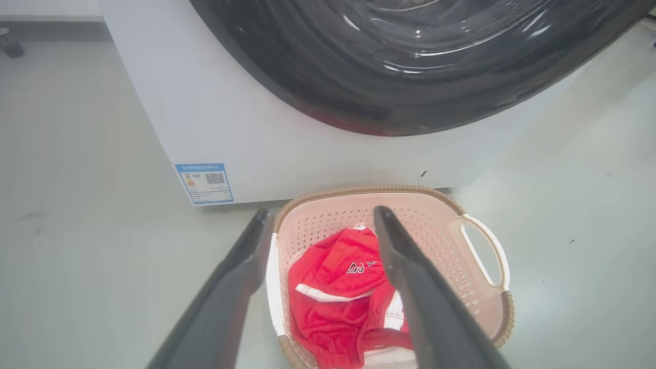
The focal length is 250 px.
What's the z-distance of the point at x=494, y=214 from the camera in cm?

61.6

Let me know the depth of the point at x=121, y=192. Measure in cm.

49.4

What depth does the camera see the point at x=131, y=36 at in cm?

22.1

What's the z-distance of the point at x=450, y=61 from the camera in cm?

28.2

